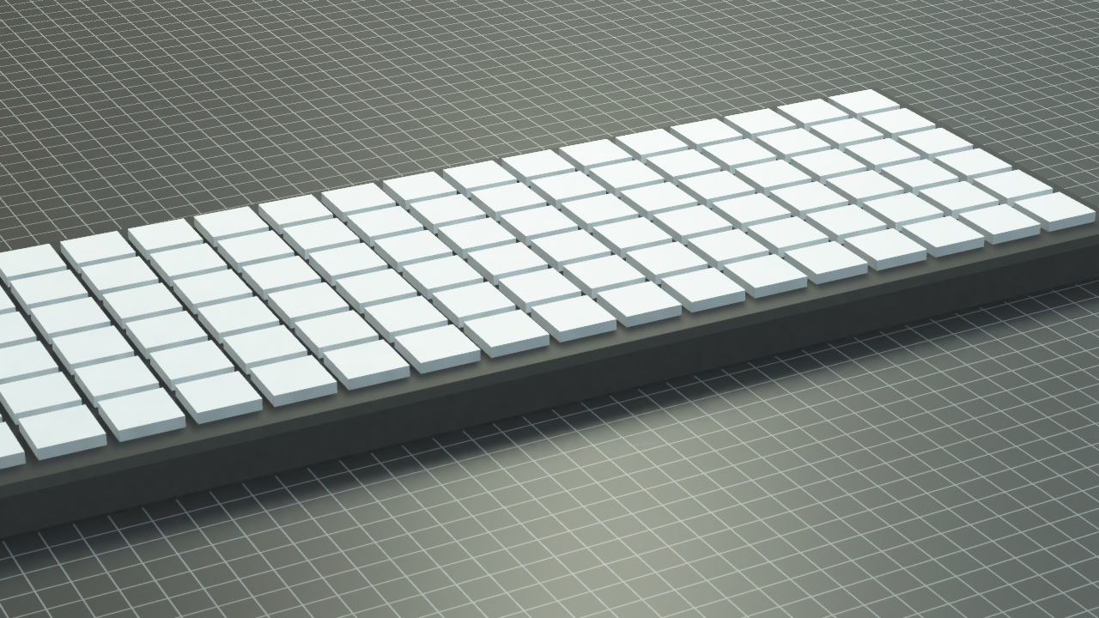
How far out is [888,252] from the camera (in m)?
0.632

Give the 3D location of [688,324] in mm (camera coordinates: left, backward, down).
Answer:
(-35, -599, 4)

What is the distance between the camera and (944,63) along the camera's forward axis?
2.686 ft

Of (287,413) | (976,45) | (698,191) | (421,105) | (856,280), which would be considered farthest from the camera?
(976,45)

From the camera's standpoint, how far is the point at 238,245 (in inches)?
25.03

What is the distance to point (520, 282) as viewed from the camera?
614 mm

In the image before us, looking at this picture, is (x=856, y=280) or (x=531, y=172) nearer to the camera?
(x=856, y=280)

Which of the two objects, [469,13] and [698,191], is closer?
[698,191]

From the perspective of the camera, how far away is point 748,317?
1.981 ft

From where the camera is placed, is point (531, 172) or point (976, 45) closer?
point (531, 172)

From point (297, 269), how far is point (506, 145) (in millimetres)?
144

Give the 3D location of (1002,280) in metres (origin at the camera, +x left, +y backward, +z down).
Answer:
(-0.122, -0.638, -0.008)

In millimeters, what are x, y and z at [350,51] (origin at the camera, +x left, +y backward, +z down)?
(70, -831, -91)

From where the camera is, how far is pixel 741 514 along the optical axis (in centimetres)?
54.0

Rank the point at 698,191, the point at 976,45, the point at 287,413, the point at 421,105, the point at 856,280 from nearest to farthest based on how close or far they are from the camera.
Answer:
1. the point at 287,413
2. the point at 856,280
3. the point at 698,191
4. the point at 421,105
5. the point at 976,45

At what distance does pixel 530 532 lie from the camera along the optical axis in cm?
53.3

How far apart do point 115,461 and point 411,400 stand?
7.3 cm

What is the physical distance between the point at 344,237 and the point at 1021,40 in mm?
310

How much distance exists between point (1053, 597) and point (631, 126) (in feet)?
0.966

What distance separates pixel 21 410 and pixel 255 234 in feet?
0.365

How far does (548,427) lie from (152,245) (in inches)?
5.11

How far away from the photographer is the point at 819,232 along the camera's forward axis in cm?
64.4

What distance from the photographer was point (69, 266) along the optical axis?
2.070 feet
